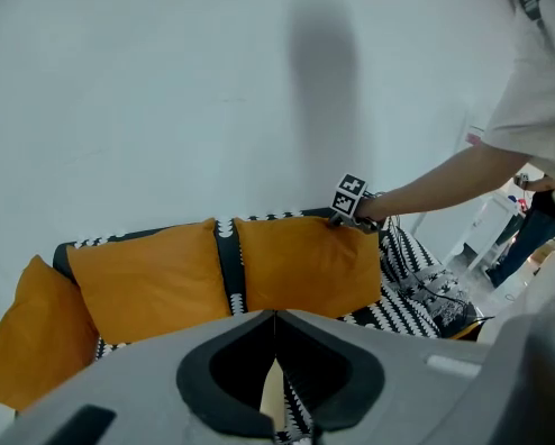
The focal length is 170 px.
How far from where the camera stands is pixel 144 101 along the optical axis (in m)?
0.31

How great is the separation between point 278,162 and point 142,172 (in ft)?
1.35

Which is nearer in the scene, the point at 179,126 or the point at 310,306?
the point at 179,126

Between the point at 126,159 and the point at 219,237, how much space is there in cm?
37.6

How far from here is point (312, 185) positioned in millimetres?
605

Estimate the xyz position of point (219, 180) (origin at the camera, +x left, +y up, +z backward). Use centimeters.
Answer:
(17.7, 13.0, -49.9)

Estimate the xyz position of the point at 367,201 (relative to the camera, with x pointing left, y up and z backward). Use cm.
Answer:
(-22.5, 5.3, -39.4)

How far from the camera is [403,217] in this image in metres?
0.92

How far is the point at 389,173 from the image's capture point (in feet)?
2.21

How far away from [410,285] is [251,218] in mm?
746

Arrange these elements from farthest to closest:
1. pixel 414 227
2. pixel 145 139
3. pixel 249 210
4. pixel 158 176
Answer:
pixel 414 227, pixel 249 210, pixel 158 176, pixel 145 139

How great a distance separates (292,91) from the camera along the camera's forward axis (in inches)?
15.89

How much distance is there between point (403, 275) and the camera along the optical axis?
0.65m

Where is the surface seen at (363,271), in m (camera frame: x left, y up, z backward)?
(-0.316, -0.178, -0.571)

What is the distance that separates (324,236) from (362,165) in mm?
337

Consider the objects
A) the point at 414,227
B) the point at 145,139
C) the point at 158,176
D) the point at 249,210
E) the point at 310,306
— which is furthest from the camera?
the point at 414,227

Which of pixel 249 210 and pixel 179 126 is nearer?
pixel 179 126

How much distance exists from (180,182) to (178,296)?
331 mm

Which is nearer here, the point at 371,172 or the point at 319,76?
the point at 319,76

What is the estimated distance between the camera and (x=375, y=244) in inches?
23.40

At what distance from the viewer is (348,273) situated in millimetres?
550

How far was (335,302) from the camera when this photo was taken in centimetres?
53.7

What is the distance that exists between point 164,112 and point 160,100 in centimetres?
3.4
